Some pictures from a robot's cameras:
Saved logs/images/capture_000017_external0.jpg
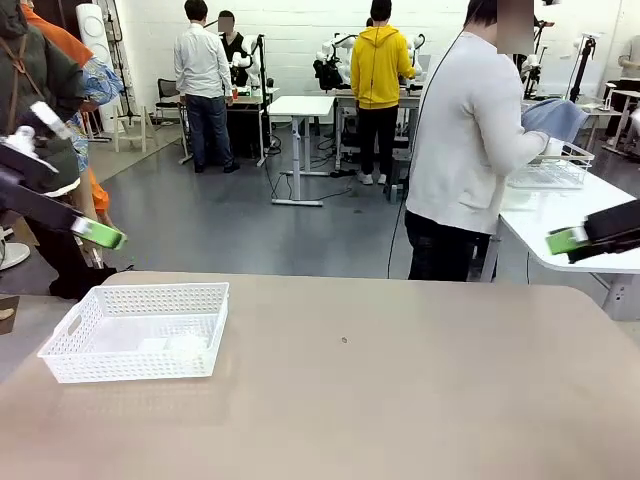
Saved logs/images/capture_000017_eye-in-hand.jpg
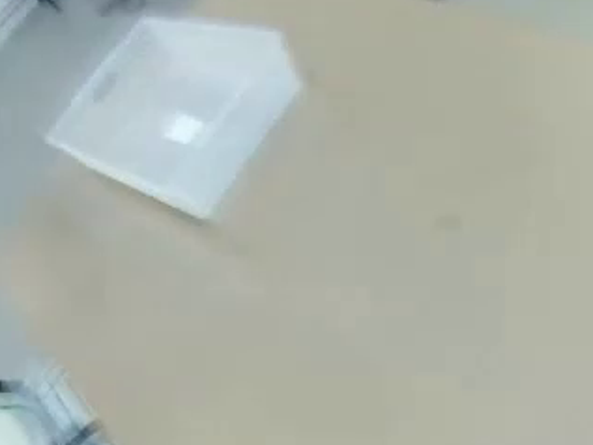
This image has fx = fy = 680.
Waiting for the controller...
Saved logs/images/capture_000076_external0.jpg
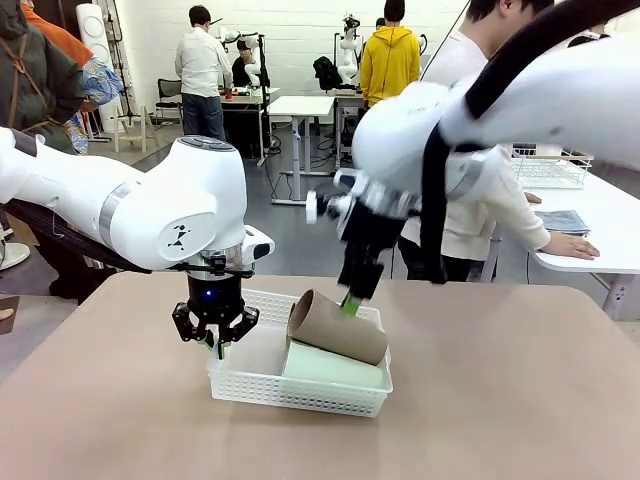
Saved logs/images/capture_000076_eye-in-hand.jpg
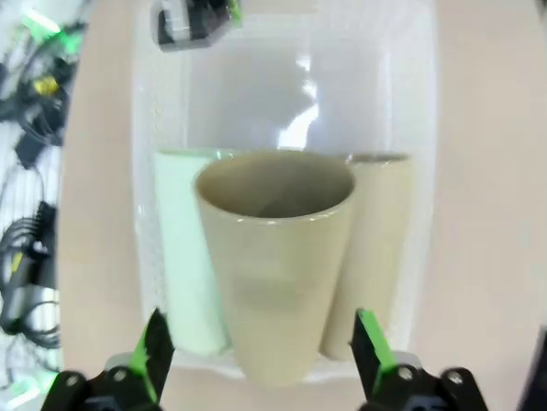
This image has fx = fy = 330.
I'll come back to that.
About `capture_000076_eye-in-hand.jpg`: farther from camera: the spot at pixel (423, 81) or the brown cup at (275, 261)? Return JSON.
{"estimate": "spot at pixel (423, 81)"}
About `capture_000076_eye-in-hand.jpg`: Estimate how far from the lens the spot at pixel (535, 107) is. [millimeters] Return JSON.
{"estimate_mm": 295}
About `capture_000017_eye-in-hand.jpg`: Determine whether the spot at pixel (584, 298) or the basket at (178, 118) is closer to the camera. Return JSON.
{"estimate": "spot at pixel (584, 298)"}
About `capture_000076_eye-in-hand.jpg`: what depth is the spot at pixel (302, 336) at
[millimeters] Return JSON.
{"estimate_mm": 185}
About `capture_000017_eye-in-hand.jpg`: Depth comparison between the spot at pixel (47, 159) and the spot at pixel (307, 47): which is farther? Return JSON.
{"estimate": "spot at pixel (47, 159)"}
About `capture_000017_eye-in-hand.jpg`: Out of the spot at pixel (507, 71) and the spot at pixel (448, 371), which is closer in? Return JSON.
{"estimate": "spot at pixel (448, 371)"}
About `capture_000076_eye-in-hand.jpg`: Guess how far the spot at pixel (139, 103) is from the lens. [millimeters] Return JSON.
{"estimate_mm": 325}
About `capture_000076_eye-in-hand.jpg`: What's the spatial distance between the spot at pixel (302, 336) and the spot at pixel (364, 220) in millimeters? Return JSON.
{"estimate_mm": 82}
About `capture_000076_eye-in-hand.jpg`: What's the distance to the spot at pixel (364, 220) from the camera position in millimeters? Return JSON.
{"estimate_mm": 206}
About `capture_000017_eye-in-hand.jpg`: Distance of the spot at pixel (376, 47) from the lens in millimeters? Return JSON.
{"estimate_mm": 735}
